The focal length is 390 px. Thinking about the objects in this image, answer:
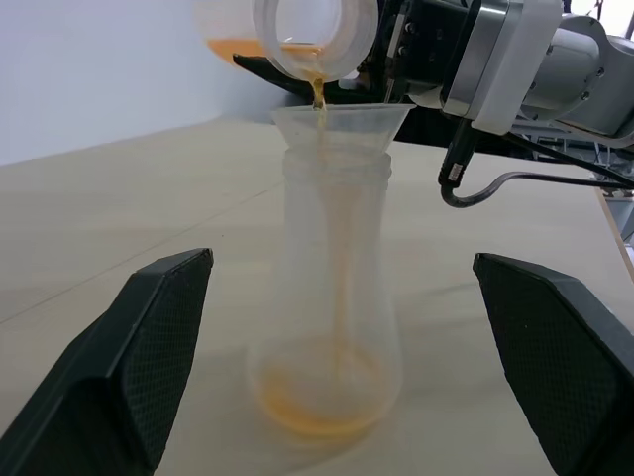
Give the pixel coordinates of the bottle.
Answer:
(333, 298)

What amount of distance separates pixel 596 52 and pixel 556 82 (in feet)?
0.079

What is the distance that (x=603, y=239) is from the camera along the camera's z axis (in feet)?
1.436

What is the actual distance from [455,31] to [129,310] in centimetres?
15.9

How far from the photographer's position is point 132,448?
0.062m

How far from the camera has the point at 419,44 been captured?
16.1 cm

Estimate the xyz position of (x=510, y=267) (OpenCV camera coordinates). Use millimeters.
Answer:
(42, 6, 85)

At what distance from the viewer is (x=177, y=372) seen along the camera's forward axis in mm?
76

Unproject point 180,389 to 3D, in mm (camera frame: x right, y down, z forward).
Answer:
(-28, 30, 79)

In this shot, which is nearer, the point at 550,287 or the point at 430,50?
the point at 550,287

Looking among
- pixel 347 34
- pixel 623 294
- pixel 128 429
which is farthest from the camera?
pixel 623 294

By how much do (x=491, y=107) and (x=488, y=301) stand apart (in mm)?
101

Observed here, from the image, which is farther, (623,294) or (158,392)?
(623,294)

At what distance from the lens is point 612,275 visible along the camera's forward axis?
365 millimetres

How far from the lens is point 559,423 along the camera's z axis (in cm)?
6.8

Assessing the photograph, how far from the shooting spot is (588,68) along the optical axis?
18.5cm

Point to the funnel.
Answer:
(341, 124)

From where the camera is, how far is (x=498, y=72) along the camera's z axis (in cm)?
15.4
